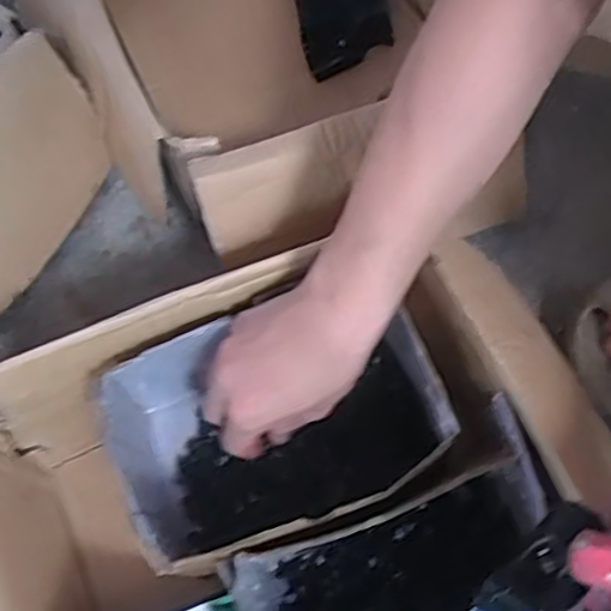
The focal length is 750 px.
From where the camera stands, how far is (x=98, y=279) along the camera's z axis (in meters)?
0.668

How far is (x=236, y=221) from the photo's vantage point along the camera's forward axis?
565mm

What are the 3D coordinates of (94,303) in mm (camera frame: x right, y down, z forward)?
(-180, -1, 662)

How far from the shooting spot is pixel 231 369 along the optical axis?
0.473 meters

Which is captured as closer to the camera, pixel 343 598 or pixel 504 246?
pixel 343 598

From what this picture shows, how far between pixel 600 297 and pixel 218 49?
452 mm

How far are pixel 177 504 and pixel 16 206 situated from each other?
0.290 m

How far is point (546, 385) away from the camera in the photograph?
45.8cm

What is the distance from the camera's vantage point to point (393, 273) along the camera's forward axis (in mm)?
439

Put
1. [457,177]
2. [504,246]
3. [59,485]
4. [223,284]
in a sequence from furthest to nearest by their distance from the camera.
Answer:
1. [504,246]
2. [59,485]
3. [223,284]
4. [457,177]

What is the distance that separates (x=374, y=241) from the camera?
43.2 centimetres

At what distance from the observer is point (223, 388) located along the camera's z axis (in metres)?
0.475

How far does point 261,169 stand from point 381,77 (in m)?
0.207

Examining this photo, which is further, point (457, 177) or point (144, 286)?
point (144, 286)

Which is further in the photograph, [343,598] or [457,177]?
[343,598]

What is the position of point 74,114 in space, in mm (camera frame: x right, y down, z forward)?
(-197, -164, 671)

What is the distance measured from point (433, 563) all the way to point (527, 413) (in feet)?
0.472

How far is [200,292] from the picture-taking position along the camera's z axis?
1.657 ft

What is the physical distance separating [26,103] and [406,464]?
0.420 metres

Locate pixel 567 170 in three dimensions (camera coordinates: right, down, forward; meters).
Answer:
(0.242, -0.124, 0.674)

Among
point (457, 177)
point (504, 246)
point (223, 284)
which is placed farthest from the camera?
point (504, 246)

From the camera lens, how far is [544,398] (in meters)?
0.451

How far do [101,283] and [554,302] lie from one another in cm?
38.8
